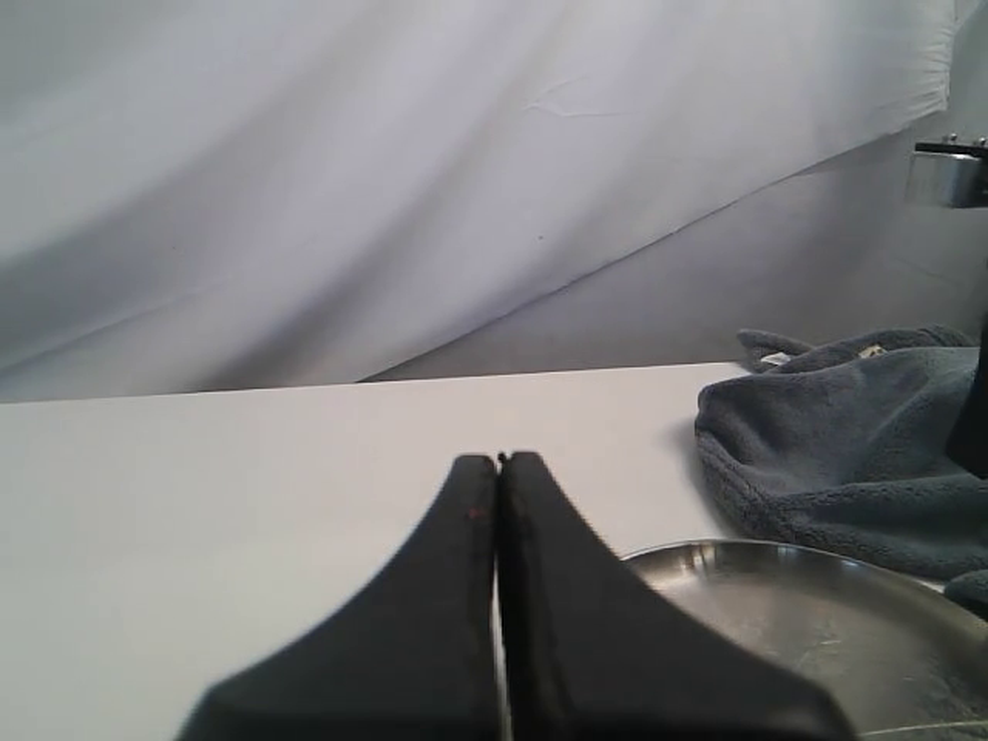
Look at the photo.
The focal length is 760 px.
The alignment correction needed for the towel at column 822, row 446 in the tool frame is 0.181 m to the right and 0.134 m down.
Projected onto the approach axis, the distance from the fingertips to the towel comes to 0.275 m.
